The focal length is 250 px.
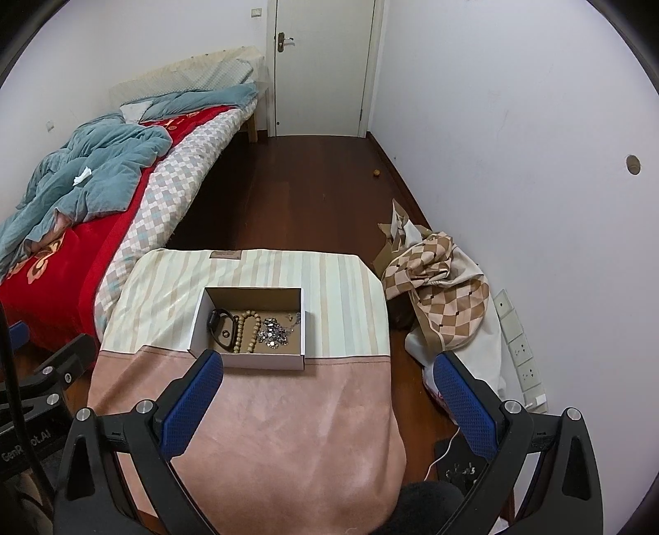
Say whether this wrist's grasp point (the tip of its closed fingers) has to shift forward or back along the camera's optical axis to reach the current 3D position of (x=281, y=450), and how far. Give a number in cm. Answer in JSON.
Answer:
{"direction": "forward", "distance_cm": 18.5}

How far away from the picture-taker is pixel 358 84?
174.0cm

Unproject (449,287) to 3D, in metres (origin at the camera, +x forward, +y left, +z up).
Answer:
(0.789, -0.413, -0.027)

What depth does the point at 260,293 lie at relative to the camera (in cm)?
42.1

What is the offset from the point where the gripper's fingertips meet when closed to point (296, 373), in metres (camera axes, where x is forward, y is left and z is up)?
(0.267, 0.052, -0.117)

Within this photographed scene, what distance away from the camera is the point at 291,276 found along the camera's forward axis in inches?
20.36

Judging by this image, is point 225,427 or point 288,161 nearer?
point 225,427

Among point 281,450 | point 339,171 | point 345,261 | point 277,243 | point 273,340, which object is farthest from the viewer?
point 339,171

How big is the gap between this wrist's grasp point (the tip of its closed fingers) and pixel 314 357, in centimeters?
30.4

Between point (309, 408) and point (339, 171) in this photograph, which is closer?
point (309, 408)

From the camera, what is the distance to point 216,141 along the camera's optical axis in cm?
100.5

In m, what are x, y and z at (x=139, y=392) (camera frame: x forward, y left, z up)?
(0.329, 0.339, -0.204)

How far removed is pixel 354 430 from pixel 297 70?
2372 millimetres

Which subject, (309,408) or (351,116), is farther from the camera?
(351,116)

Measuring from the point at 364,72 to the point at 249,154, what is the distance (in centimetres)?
124.5

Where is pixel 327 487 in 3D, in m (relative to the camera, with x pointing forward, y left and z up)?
(0.282, 0.001, -0.306)

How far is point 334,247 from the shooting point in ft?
4.016

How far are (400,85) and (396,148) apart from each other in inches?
19.26

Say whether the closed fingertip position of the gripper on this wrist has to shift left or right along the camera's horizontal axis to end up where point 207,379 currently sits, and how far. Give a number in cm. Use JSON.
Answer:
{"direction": "left", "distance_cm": 5.2}

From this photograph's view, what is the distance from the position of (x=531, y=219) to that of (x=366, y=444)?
748mm

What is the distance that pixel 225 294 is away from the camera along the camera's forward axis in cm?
42.1

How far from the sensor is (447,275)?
793 millimetres

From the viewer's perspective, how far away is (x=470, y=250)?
3.006ft

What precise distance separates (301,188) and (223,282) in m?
1.196

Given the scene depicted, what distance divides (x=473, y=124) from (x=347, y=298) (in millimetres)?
898

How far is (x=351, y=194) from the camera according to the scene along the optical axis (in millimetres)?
1518

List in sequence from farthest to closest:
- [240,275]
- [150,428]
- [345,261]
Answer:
[345,261] > [240,275] > [150,428]
